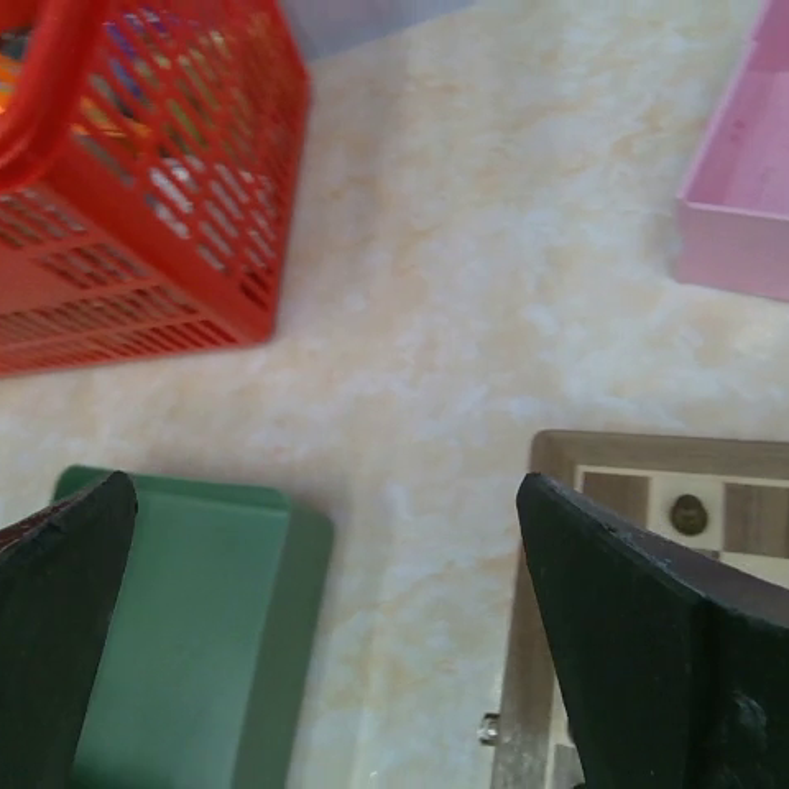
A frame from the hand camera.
Which thirds line could the red basket at column 45, row 242 reach without crossing the centre of the frame: left or right?
A: left
B: right
Answer:
A
Suppose the image is cut down the middle and the two halves trade places. Would the red basket at column 45, row 242 then sit in the left-hand half?
A: no
B: yes
Answer:
A
